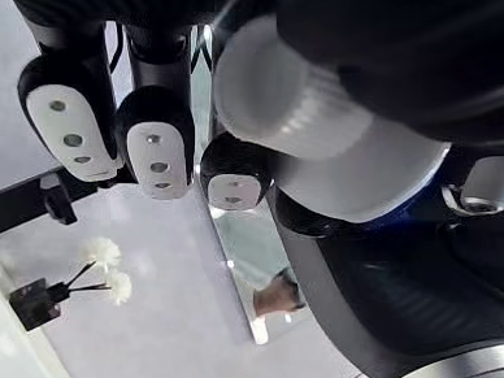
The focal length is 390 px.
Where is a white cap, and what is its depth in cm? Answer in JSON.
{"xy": [279, 101], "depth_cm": 7.4}
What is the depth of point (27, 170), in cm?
57.8
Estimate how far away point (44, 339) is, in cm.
61.8
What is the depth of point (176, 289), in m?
0.718
